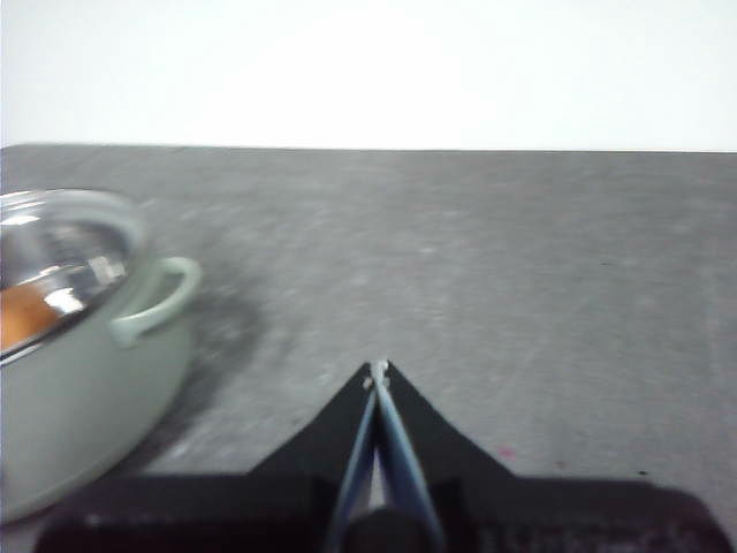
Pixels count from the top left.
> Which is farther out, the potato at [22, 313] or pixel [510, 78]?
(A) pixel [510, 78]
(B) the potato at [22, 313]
A
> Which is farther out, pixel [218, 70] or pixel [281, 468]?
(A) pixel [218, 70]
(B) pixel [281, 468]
A
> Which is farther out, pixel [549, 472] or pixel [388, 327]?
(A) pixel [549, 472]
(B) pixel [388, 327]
B
